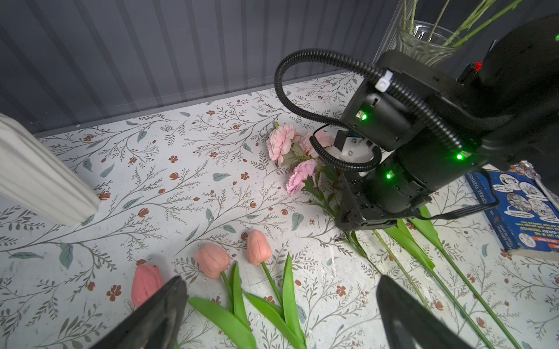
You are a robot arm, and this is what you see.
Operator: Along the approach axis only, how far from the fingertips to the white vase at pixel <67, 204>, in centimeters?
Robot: 15.5 centimeters.
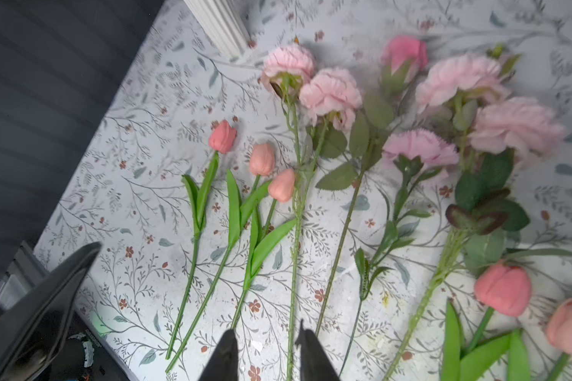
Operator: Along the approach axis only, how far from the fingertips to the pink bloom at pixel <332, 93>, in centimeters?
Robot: 27.0 centimeters.
